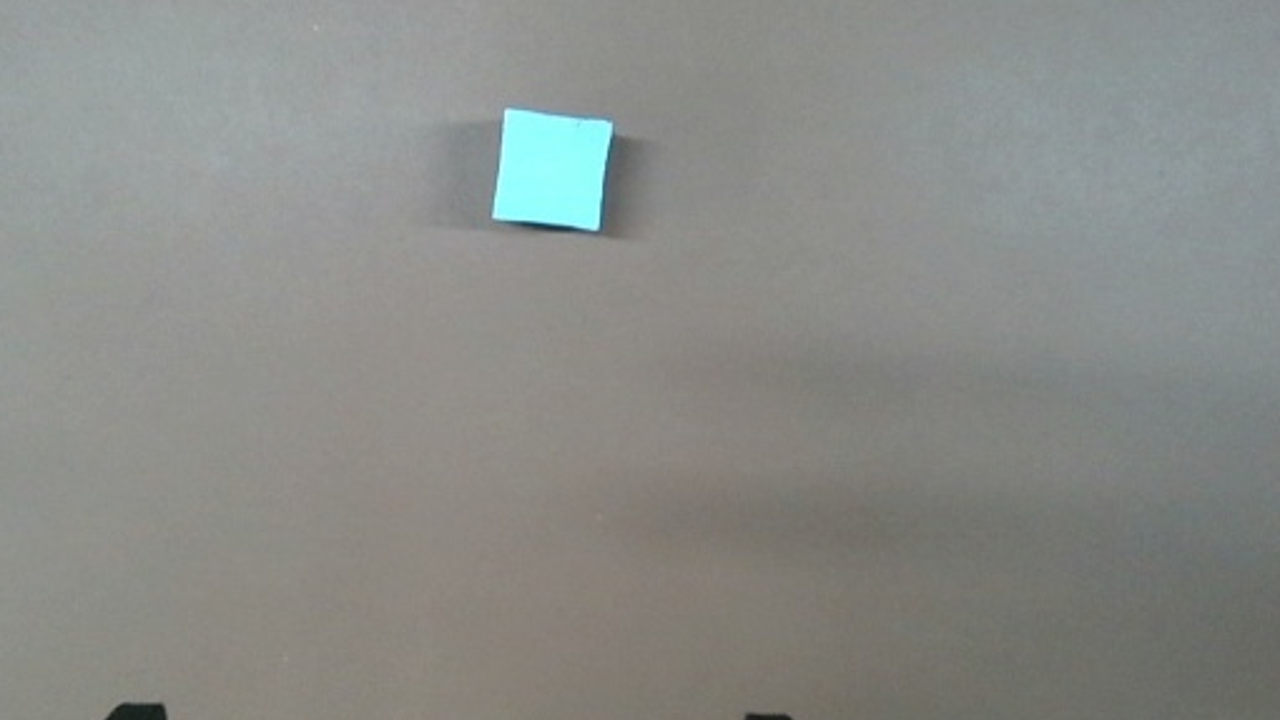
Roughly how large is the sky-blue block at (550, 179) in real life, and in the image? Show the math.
True size ≈ 5.7 cm
Edge pixels: (545, 223), (559, 116)
Size in the image = √((559 - 545)² + (223 - 116)²) = 108 px
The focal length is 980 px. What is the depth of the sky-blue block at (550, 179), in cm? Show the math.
Distance = focal length × true size / size in the image = 980 × 5.7 / 108 = 51.7 cm
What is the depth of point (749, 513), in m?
0.615
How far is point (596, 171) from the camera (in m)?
0.528
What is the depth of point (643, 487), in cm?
61.6
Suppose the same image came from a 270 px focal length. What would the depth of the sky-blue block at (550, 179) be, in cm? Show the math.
Distance = focal length × true size / size in the image = 270 × 5.7 / 108 = 14.2 cm
